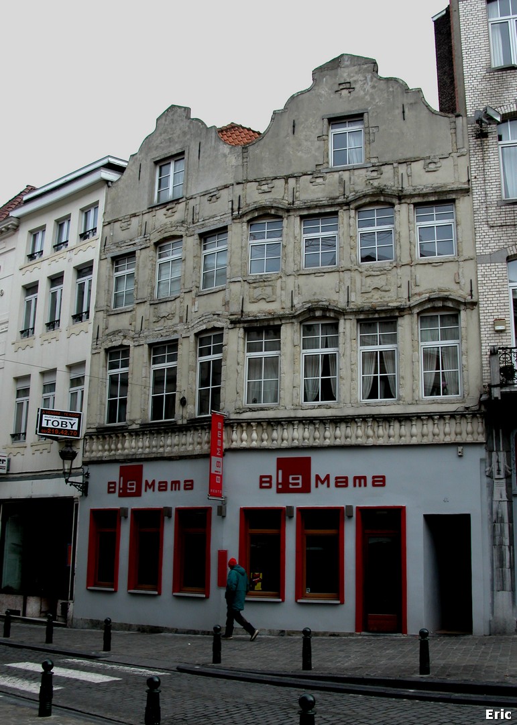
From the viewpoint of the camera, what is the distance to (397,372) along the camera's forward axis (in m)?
18.9

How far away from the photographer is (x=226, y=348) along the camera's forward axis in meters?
20.6

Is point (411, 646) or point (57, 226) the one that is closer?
point (411, 646)

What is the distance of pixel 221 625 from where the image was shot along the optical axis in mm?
19234

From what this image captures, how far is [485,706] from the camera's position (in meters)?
10.3

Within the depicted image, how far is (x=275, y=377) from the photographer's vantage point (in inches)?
795

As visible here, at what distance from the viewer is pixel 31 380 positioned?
26.3 meters

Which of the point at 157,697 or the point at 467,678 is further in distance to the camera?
the point at 467,678

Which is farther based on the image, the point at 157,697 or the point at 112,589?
the point at 112,589

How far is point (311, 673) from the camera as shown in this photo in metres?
12.9

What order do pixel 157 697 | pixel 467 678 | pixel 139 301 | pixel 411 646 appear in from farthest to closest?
pixel 139 301, pixel 411 646, pixel 467 678, pixel 157 697

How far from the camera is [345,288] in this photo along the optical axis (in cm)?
1972

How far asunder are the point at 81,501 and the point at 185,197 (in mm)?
9124

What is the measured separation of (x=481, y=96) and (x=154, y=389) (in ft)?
37.2

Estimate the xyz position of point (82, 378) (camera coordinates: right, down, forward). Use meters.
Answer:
(-5.36, 0.50, 24.45)

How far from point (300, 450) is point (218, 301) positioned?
4.70m

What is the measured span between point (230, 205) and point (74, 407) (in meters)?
7.99

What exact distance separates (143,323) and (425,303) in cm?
821

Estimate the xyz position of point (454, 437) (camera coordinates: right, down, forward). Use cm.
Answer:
(435, 166, 1788)

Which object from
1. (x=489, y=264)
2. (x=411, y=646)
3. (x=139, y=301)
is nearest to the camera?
(x=411, y=646)

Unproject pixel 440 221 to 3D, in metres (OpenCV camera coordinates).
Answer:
(4.40, -3.40, 19.41)

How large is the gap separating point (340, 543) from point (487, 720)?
358 inches

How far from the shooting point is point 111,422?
2320cm
